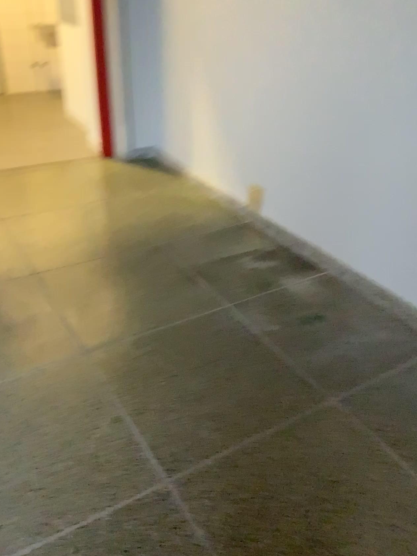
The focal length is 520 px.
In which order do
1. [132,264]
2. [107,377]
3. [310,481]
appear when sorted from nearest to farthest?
[310,481], [107,377], [132,264]

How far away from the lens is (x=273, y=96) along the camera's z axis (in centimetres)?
274

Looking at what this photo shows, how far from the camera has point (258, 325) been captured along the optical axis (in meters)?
2.28

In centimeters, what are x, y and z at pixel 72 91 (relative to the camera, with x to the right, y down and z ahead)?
(-112, -155, 436)

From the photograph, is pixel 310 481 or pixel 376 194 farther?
pixel 376 194

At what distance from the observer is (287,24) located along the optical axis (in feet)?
8.29

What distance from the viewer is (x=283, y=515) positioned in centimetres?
148

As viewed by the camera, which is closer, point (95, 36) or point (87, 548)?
point (87, 548)

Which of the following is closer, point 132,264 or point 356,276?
point 356,276

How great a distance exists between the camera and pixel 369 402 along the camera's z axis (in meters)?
1.89

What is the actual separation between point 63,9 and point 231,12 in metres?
1.76

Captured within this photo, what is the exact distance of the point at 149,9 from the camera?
3.50 m

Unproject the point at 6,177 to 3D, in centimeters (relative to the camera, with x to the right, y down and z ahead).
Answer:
(-141, -70, 367)

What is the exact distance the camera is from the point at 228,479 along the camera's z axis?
1.59 meters

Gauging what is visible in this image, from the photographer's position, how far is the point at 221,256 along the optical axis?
281 cm

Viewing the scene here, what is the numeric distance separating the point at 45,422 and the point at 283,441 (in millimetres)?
795

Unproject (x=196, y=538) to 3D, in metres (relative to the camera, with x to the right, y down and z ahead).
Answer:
(-0.03, 0.71, 1.42)

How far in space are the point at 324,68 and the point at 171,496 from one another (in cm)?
192

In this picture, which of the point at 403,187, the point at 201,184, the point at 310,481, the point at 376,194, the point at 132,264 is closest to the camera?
the point at 310,481

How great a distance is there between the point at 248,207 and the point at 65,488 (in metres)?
2.05

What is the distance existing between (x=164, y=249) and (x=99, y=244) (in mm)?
356

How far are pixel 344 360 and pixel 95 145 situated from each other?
290 cm

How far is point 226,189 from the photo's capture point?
333 cm
